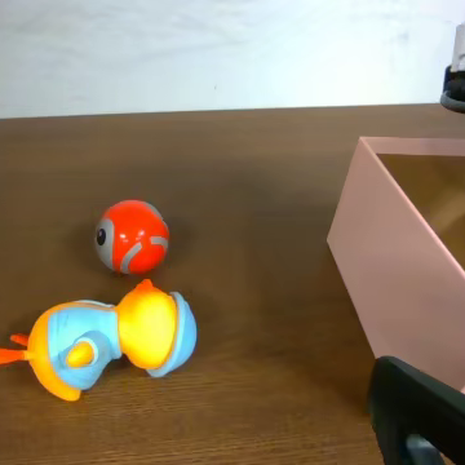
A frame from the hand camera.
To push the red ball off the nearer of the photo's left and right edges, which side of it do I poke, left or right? right
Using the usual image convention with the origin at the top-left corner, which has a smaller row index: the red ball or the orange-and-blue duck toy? the red ball
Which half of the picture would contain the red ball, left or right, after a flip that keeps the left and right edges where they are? left
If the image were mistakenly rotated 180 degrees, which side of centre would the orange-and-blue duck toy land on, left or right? right
